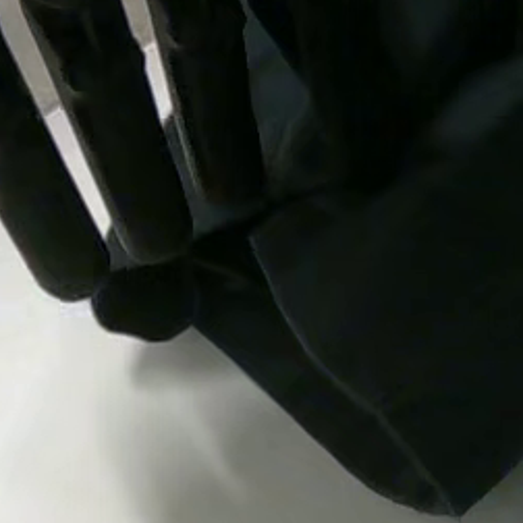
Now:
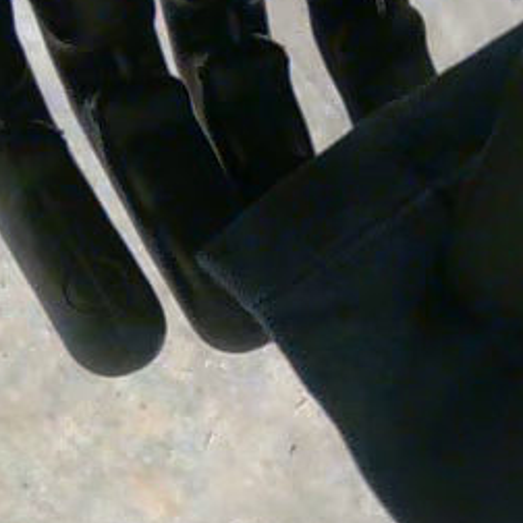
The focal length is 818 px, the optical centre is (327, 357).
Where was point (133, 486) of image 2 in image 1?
out of view
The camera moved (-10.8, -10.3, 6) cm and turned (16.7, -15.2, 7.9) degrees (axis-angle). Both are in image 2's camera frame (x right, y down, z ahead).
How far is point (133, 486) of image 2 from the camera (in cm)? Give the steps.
Match in image 1: out of view, so can't triangulate
Depth ≈ 60.8 cm
